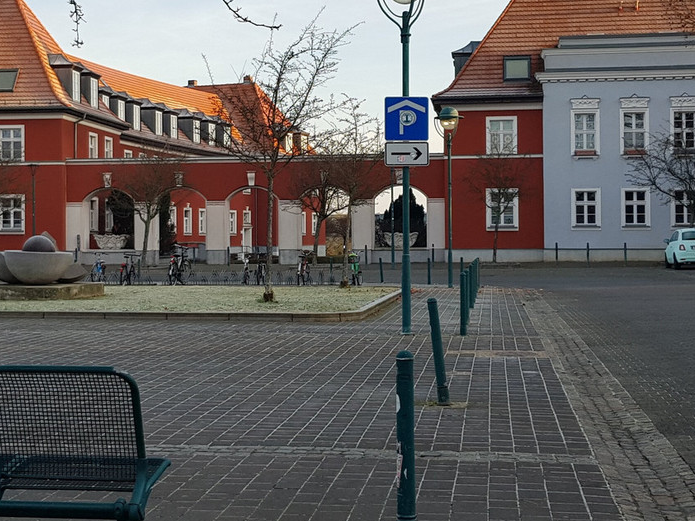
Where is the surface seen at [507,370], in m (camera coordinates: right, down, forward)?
(1.82, 1.25, 12.58)

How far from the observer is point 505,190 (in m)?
51.0

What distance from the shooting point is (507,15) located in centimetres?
5699

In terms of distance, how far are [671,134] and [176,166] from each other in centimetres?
2333

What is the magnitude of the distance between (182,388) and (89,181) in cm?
4585

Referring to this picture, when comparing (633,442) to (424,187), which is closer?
(633,442)

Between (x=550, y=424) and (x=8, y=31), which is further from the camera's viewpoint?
(x=8, y=31)

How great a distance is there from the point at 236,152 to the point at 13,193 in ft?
99.1

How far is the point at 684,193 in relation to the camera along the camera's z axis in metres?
49.6

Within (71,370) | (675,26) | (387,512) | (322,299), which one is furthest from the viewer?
(675,26)

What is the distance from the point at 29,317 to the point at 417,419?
46.0 feet

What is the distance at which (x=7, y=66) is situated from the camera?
188 ft

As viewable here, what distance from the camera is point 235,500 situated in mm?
6365

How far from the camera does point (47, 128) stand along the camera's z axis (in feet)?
181

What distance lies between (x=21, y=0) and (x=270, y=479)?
5686cm

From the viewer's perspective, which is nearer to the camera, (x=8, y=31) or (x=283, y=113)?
(x=283, y=113)

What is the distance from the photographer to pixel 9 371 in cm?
455

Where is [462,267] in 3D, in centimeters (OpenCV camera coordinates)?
(179, 11, 1717)

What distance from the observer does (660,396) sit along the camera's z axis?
1064cm

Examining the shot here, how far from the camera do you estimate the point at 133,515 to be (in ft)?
14.6

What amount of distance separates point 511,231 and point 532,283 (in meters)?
17.7

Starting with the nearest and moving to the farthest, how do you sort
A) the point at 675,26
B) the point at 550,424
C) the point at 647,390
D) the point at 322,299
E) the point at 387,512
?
1. the point at 387,512
2. the point at 550,424
3. the point at 647,390
4. the point at 322,299
5. the point at 675,26

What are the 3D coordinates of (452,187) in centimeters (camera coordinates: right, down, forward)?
(507, -353, 5331)
